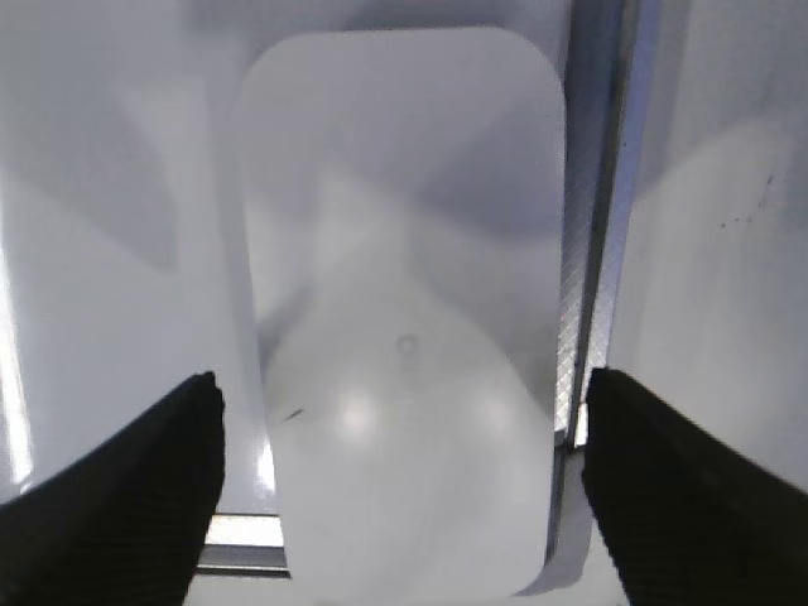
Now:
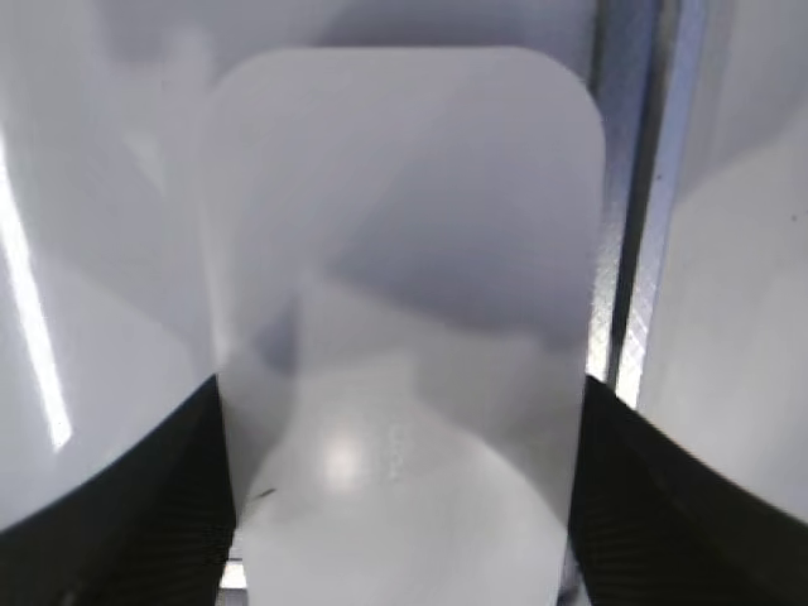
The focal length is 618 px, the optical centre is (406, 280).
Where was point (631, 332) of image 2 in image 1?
[596, 313]
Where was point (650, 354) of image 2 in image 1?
[614, 338]
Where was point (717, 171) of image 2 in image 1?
[671, 169]
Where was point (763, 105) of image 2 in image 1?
[709, 112]
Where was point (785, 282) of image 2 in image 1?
[733, 273]
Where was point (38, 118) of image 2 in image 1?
[70, 96]
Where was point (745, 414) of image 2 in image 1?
[700, 399]
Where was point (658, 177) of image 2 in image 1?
[619, 170]
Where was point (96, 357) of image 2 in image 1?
[101, 325]
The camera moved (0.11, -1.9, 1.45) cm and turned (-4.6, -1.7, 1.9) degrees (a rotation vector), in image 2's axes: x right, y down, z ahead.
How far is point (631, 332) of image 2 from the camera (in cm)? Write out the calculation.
Same point in image 1: (596, 313)
Lens distortion: small
Corrected for the turn = (596, 313) rotated by (4.6, 1.7, -1.9) degrees = (616, 257)
Disparity in y = 257 - 332 = -75 px
Pixels from centre = 257 - 280 = -23 px
Depth = (focal length * move down - pixels from centre * move ahead) / disparity = (618 * (-1.9) - (-23) * 1.45) / (-75) = (-1174.2 - (-33.35)) / (-75) = -1140.85 / (-75) = 15.2 cm
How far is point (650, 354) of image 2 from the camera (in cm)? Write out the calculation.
Same point in image 1: (614, 338)
Lens distortion: small
Corrected for the turn = (614, 338) rotated by (4.6, 1.7, -1.9) degrees = (635, 281)
Disparity in y = 281 - 354 = -73 px
Pixels from centre = 281 - 280 = 1 px
Depth = (focal length * move down - pixels from centre * move ahead) / disparity = (618 * (-1.9) - 1 * 1.45) / (-73) = (-1174.2 - 1.45) / (-73) = -1175.65 / (-73) = 16.1 cm
